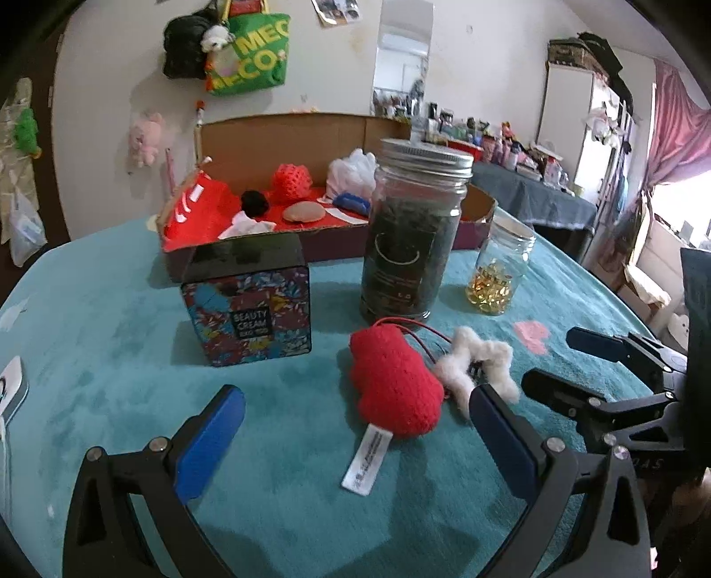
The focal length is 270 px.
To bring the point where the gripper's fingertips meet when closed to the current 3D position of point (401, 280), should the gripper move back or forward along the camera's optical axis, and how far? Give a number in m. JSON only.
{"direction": "forward", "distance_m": 0.037}

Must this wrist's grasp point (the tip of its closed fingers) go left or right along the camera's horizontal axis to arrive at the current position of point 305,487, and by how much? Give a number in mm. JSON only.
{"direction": "left", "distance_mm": 24}

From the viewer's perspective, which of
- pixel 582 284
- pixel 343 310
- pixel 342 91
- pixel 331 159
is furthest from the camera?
pixel 342 91

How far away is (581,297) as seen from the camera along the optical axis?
0.871 feet

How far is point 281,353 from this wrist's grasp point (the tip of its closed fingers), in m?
0.059

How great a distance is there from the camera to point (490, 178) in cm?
78.3

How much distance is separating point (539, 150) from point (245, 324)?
77.41 inches

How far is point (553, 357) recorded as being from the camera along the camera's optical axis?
0.605 ft

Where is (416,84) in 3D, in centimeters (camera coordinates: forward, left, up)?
(105.1, -31.5, 118.0)

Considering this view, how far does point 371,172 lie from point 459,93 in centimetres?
137.4

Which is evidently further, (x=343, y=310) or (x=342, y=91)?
(x=342, y=91)

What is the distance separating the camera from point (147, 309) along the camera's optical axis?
0.610 feet

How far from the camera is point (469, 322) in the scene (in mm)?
212

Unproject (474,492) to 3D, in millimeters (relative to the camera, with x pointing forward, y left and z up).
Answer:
(108, -61, -95)

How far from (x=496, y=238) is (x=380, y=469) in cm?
18.5

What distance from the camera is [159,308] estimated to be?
0.189 metres

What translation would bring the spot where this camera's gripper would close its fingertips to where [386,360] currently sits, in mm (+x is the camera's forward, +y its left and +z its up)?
(9, -16, 8)

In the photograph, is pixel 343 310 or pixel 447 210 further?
pixel 343 310

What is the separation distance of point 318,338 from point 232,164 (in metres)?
0.363

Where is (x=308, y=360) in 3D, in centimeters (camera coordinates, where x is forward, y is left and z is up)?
(16.9, 3.0, -3.3)

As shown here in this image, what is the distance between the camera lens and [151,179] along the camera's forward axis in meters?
0.923

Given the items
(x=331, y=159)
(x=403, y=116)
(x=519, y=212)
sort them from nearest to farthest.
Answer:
(x=331, y=159) → (x=519, y=212) → (x=403, y=116)

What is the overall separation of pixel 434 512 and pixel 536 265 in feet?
1.119

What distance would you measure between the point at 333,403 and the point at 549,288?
289 millimetres

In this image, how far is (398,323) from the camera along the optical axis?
18.9 cm

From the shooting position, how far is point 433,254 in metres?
0.157

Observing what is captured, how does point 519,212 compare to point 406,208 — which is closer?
point 406,208
